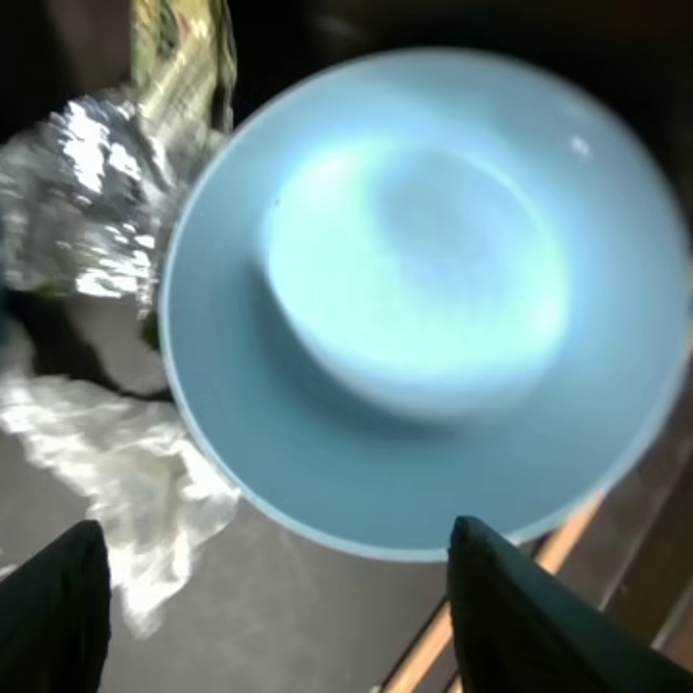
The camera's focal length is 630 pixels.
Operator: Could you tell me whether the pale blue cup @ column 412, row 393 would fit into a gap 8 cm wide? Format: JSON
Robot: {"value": false}
